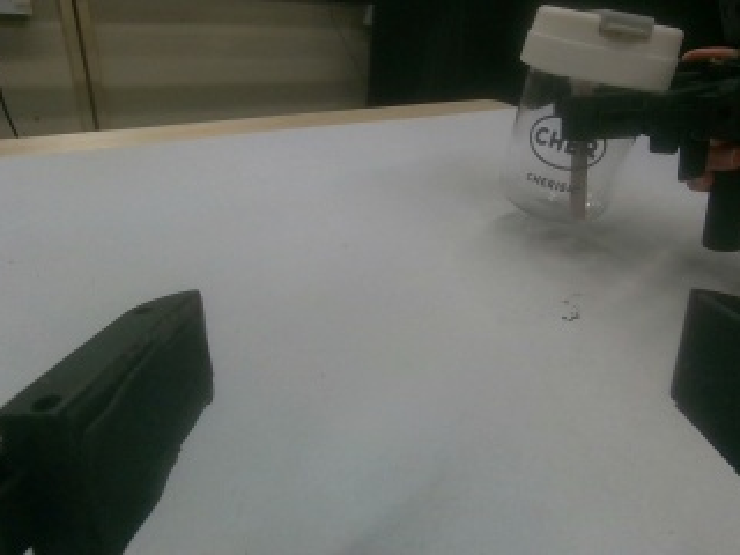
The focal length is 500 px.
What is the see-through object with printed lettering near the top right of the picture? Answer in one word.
Cup
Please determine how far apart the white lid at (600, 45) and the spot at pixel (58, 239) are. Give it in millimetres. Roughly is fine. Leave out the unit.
299
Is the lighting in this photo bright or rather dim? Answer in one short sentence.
The lighting is rather dim.
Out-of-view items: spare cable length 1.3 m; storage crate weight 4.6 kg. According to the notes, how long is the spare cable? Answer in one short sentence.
The spare cable is 1.3 m long.
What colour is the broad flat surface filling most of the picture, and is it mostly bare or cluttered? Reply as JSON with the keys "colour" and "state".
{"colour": "white", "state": "bare"}
